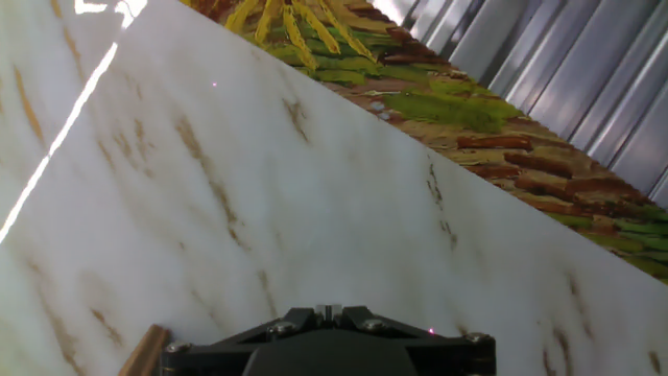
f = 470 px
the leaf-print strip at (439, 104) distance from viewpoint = 39.4 cm
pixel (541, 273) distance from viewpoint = 39.0 cm
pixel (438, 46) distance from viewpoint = 39.2 cm
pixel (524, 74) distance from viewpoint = 38.7 cm
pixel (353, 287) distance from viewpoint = 40.5 cm
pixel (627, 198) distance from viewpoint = 38.0 cm
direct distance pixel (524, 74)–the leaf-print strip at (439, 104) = 7.2 cm
